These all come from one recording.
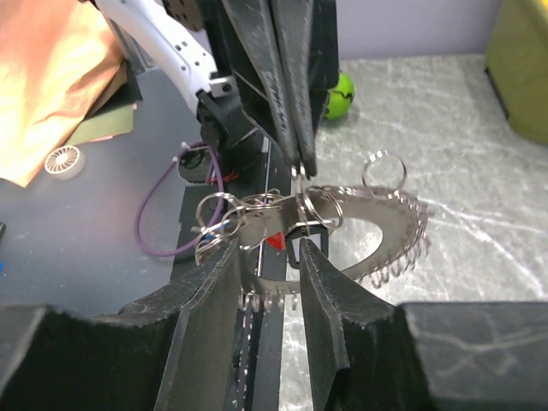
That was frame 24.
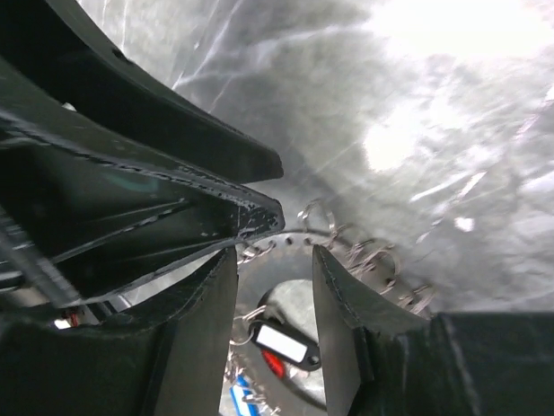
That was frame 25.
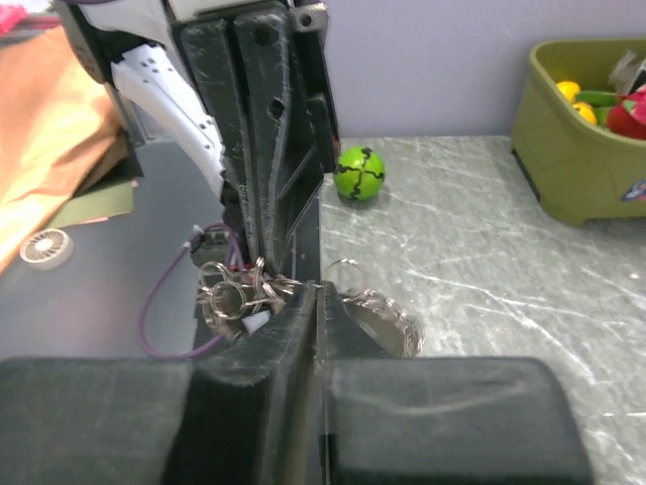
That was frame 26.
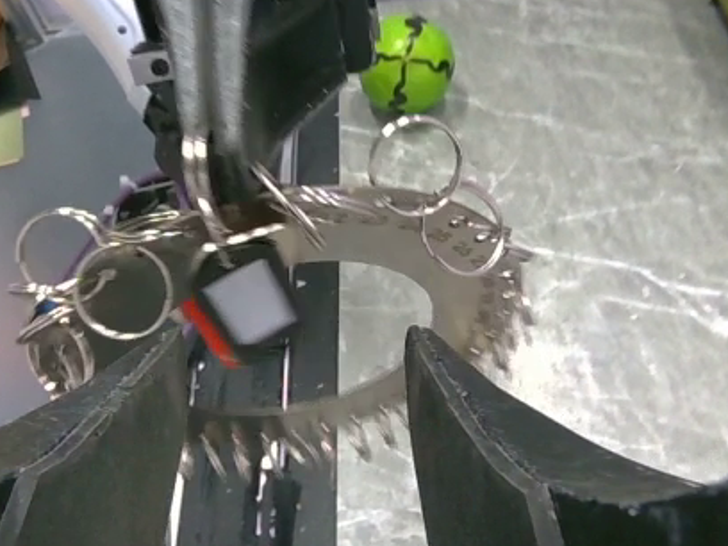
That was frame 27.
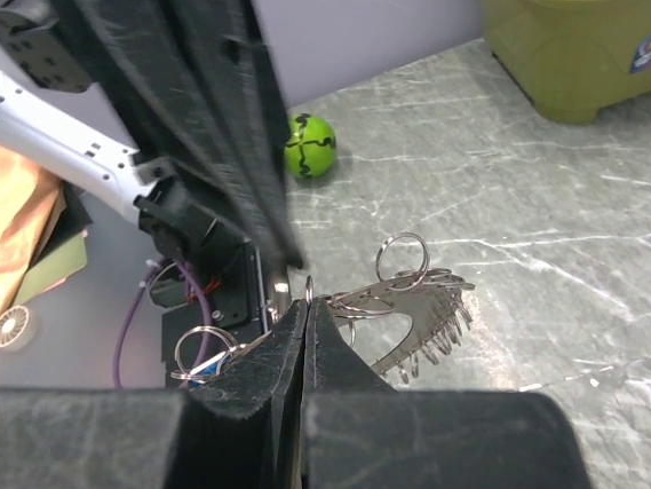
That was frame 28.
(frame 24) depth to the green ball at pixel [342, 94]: 53 centimetres
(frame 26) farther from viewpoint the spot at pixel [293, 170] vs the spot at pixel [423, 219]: the spot at pixel [423, 219]
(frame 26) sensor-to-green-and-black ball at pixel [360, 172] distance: 58 centimetres
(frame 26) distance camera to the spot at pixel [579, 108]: 61 centimetres
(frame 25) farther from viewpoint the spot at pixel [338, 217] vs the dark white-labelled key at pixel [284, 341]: the dark white-labelled key at pixel [284, 341]
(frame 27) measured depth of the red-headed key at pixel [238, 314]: 15 centimetres
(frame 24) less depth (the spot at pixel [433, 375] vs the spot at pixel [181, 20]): the spot at pixel [433, 375]
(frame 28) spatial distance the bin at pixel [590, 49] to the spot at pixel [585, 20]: 4 centimetres
